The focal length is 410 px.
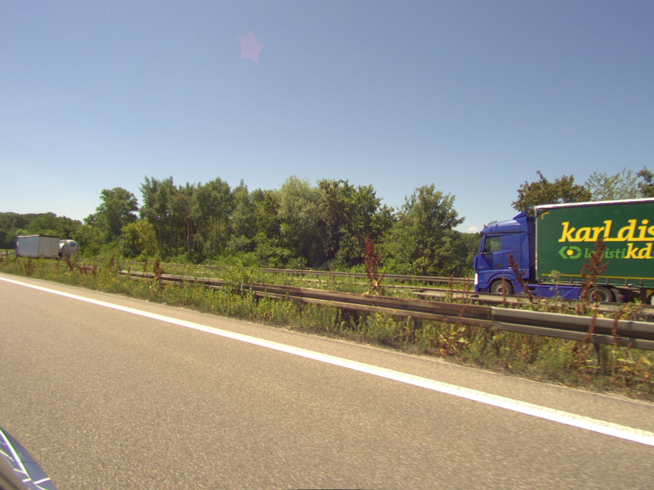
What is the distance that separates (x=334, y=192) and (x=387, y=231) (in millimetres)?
6618

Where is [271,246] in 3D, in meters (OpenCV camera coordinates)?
(-6.24, 0.19, 46.00)

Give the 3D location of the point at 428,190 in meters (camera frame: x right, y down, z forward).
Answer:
(8.26, -4.32, 32.84)

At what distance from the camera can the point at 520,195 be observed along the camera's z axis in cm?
2833

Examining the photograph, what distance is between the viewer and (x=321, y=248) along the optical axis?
4204 cm

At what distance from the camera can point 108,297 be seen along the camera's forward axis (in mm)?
14438

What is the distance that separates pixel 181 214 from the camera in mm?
64594

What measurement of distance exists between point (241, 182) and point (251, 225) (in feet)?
43.6

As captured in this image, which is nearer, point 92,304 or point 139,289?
point 92,304

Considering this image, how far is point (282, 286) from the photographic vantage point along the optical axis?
986 centimetres

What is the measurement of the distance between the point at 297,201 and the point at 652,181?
2881cm

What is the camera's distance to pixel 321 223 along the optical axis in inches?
1639

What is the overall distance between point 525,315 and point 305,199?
38.1 m

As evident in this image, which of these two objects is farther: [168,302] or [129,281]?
[129,281]

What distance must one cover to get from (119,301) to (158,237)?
59.9 meters

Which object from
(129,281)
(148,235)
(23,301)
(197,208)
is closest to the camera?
(23,301)

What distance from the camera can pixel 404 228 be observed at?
127 ft

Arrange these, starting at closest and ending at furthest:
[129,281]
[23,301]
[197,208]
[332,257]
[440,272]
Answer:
[23,301] → [129,281] → [440,272] → [332,257] → [197,208]

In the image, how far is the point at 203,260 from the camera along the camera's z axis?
188ft

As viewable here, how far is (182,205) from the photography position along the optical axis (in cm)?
5799

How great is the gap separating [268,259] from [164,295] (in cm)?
3187

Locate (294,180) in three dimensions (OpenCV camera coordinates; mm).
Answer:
(-3523, -6792, 44022)

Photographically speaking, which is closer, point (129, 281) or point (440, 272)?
point (129, 281)
